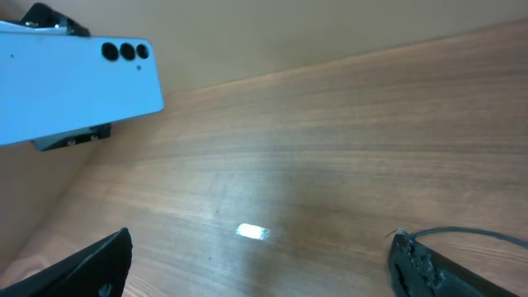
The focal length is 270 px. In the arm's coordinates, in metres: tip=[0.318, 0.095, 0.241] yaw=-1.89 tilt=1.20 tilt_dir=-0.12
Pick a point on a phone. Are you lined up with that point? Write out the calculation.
Phone: pixel (79, 82)
Going straight down, the gripper lands: below the picture
Offset right in the picture: about -0.138 m
Offset up in the picture: about 0.136 m
Picture right, in the arm's axes = (cos(yaw), sin(yaw)) = (cos(-1.89), sin(-1.89)) = (-0.314, -0.949)
Picture up, in the arm's axes = (-sin(yaw), cos(yaw)) = (0.949, -0.314)
Move = offset right * picture right + offset up * picture up = -0.138 * (-0.314, -0.949) + 0.136 * (0.949, -0.314) = (0.172, 0.088) m
Target = tip + move = (0.318, 0.095) + (0.172, 0.088) = (0.490, 0.183) m
Length of the move = sqrt(0.172^2 + 0.088^2) = 0.193 m
Lined up (within 0.02 m)? 0.193 >= 0.02, so no
